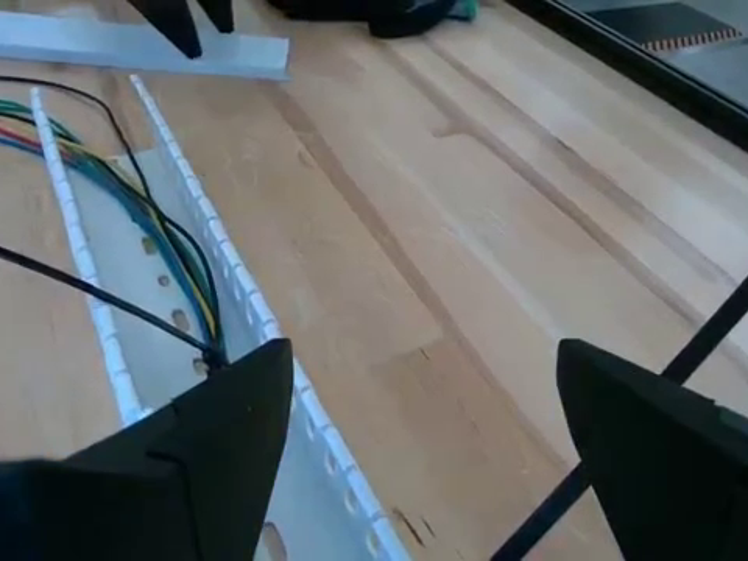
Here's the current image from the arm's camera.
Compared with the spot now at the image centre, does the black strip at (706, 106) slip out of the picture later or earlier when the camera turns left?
Earlier.

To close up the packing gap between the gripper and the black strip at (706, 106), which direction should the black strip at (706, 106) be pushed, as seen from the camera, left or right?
Left.

